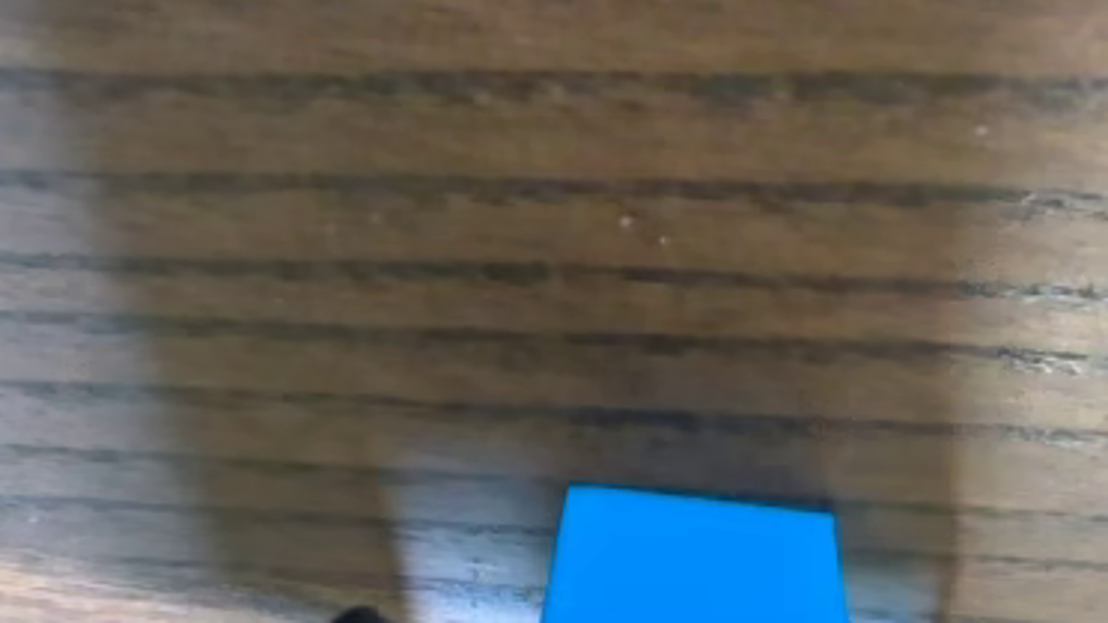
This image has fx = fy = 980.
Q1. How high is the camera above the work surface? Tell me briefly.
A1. The camera is 3.0 inches above the work surface.

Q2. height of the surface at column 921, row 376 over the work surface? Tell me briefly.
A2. The surface at column 921, row 376 is 0.0 inches above the work surface.

